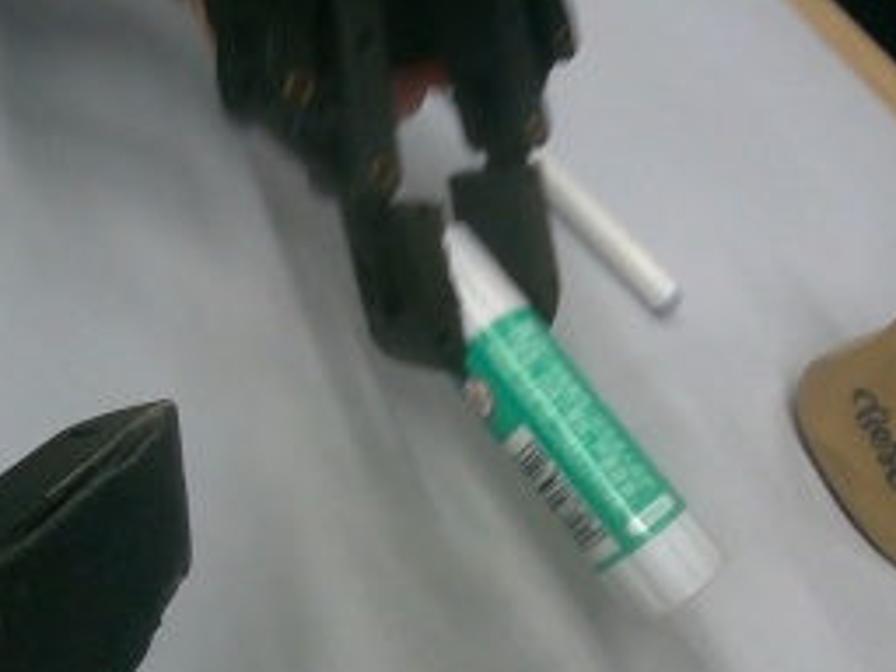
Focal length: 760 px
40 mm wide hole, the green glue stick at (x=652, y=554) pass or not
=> yes
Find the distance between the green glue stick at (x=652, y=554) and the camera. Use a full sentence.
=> Along the camera's viewing axis, the green glue stick at (x=652, y=554) is 154 mm out.
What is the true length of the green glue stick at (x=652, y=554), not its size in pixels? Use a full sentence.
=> Lengthwise, the green glue stick at (x=652, y=554) comes in at around 76 mm.
